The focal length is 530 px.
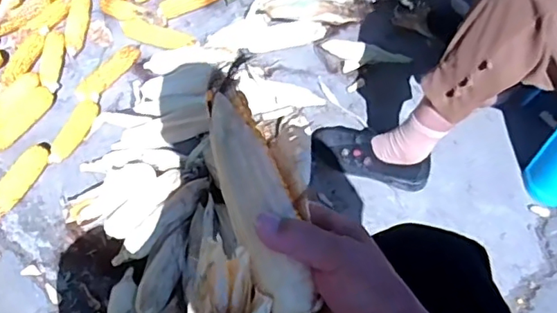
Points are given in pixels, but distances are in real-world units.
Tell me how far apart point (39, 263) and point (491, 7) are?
88.8 centimetres

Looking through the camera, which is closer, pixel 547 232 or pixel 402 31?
pixel 547 232

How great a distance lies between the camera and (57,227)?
3.259ft

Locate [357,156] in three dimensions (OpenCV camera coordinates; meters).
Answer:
(0.162, 0.001, 1.171)

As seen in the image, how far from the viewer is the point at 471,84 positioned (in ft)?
3.11

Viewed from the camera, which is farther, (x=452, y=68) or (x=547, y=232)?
(x=547, y=232)

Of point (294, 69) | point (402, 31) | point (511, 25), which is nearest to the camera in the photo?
point (511, 25)

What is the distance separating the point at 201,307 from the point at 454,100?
0.76 meters

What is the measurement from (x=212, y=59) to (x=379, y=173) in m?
0.49

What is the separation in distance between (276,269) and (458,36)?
0.71m

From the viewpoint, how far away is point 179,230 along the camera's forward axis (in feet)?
3.22

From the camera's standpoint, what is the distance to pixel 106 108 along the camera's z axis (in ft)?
3.94

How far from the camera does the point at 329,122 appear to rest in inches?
51.29

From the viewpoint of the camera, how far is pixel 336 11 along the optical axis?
1.39 metres

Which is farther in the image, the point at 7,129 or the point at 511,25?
the point at 7,129

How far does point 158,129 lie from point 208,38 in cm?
34.8

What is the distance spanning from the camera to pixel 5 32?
1.27 meters

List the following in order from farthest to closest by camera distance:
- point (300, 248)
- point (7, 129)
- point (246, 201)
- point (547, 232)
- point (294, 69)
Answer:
point (294, 69) → point (547, 232) → point (7, 129) → point (246, 201) → point (300, 248)

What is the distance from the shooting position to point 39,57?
4.017ft

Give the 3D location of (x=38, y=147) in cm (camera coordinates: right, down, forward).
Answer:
(-51.8, -2.0, 107.4)

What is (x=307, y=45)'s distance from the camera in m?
1.44

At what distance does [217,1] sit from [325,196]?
26.70 inches

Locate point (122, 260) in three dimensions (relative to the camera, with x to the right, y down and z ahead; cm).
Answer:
(-29.0, 19.4, 93.9)
